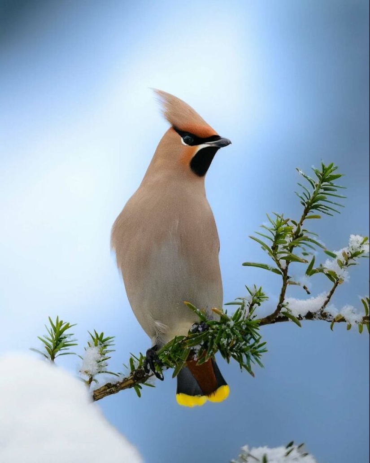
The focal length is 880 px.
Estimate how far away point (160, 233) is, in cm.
53.3
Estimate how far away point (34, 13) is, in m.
0.66
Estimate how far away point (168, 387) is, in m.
0.65
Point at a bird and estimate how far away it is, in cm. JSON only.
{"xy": [175, 244], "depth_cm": 53.1}
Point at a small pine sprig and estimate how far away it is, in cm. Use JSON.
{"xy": [294, 232], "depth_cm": 45.8}
